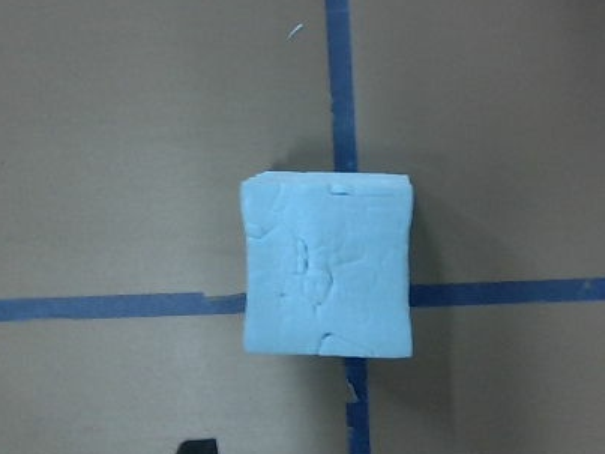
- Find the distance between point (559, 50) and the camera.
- 27.7 cm.
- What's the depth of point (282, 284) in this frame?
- 24.3 cm.
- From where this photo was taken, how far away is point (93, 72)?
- 29.9 cm.
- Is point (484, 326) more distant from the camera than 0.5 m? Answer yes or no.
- No.
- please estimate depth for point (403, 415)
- 30.7 cm.
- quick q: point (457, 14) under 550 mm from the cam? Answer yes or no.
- Yes.
